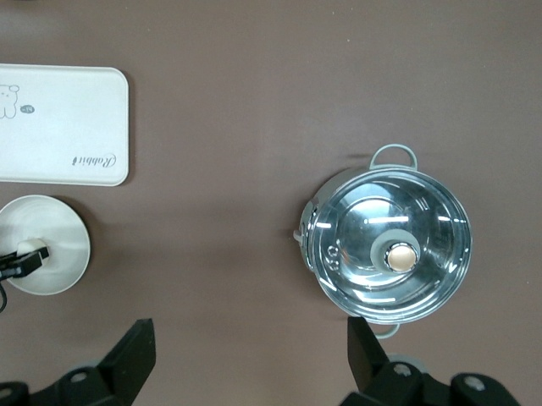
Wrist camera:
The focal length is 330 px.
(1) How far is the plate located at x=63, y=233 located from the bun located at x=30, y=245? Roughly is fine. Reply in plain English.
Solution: The estimated distance from the bun located at x=30, y=245 to the plate located at x=63, y=233 is 6 centimeters.
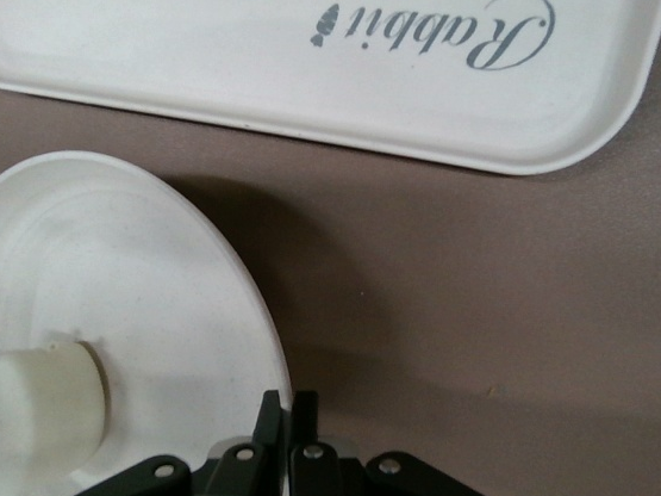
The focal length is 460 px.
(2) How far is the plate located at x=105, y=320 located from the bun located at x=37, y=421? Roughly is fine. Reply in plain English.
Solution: The estimated distance from the bun located at x=37, y=421 to the plate located at x=105, y=320 is 5 centimeters.
